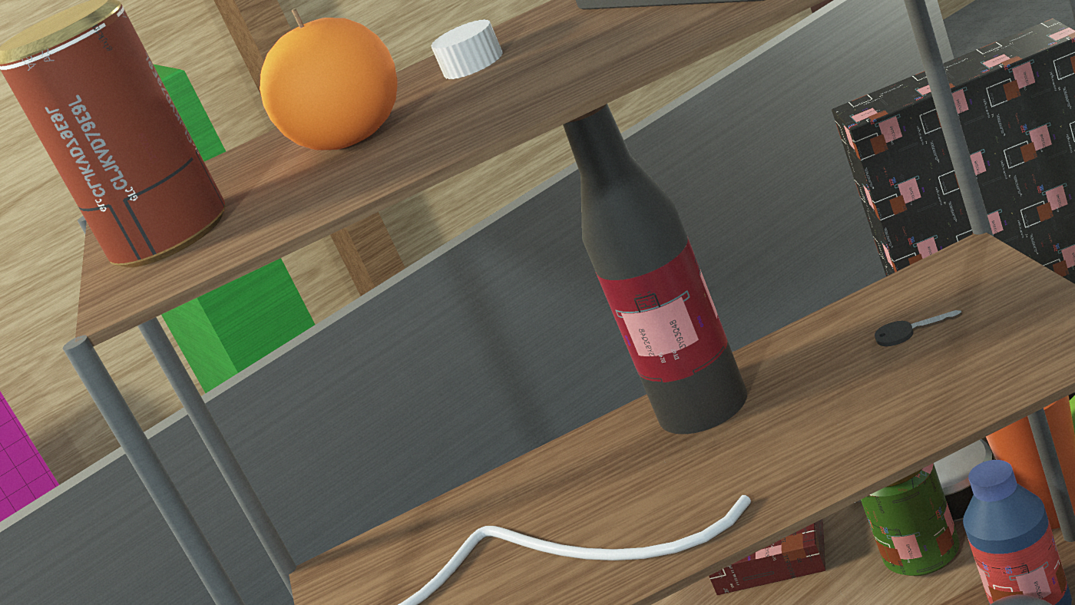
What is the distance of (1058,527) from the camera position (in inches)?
46.37

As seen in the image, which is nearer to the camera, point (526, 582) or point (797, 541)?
point (526, 582)

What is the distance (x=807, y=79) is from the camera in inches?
66.39

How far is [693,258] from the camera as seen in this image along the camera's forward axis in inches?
36.72

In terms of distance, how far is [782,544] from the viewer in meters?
1.24

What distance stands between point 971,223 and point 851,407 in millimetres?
199

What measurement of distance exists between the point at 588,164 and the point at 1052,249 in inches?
20.58

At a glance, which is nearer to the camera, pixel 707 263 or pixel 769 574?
pixel 769 574

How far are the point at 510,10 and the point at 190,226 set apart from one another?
3.07 metres

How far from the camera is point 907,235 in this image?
1.23m

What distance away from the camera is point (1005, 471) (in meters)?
1.06

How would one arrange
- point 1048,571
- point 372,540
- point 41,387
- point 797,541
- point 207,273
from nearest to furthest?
point 207,273 → point 372,540 → point 1048,571 → point 797,541 → point 41,387

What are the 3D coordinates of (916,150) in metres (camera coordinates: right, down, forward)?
(0.296, -0.119, 1.201)

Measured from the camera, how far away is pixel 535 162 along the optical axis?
3.88 metres

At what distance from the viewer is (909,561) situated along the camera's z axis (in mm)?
1179

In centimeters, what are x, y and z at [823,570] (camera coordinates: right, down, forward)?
(23.1, 21.6, 123.9)

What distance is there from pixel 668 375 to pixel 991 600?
33.3 cm
